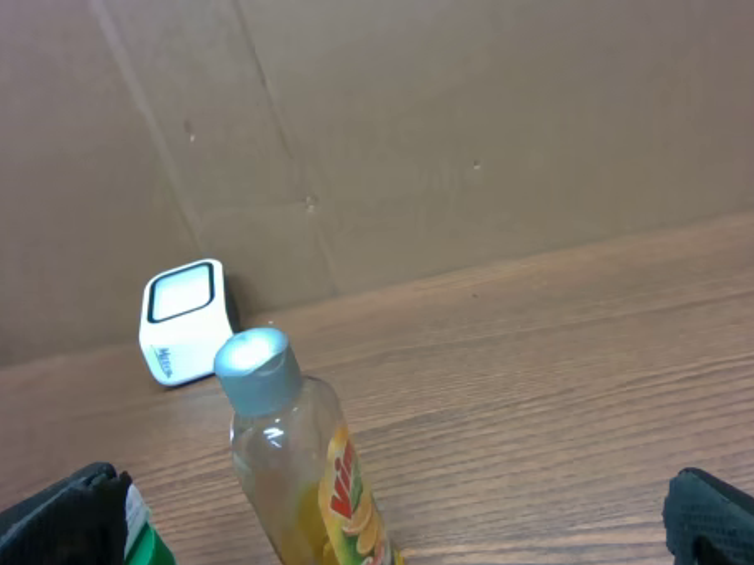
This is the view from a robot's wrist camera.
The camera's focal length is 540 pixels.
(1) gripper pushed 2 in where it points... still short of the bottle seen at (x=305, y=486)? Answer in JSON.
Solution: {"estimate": true}
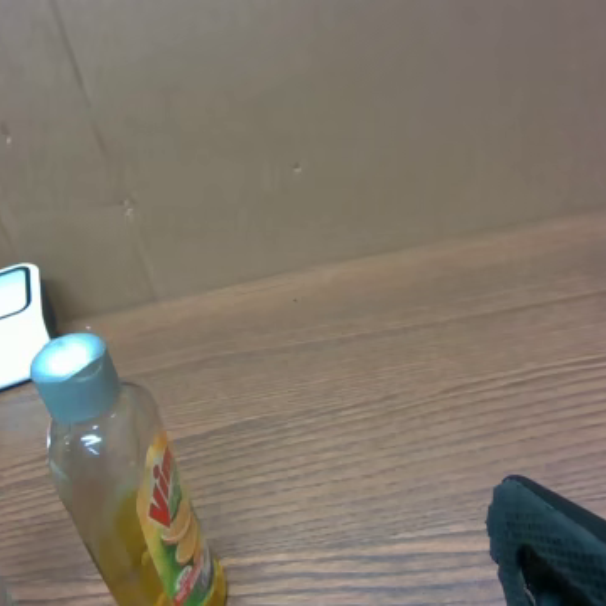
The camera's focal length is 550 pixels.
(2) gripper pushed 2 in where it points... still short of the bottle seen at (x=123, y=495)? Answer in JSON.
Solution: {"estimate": true}
